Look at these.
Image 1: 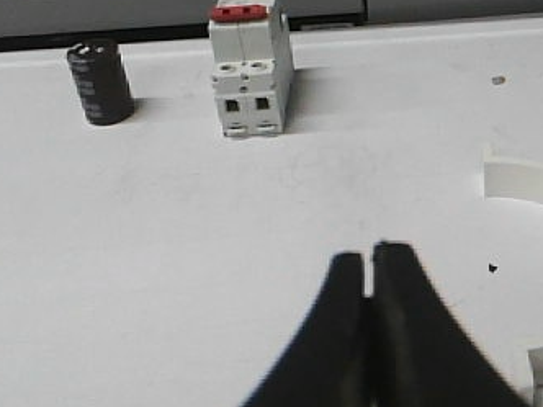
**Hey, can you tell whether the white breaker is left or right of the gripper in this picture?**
left

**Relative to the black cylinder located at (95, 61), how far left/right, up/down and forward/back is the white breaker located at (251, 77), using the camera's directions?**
right 9.5 cm / down 1.0 cm / back 2.5 cm

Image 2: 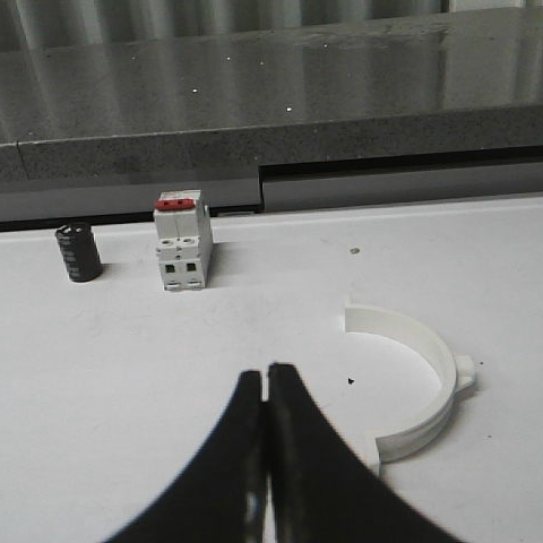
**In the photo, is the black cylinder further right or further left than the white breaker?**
left

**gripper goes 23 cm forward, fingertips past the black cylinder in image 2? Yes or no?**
no

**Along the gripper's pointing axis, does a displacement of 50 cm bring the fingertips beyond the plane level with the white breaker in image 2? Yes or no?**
yes

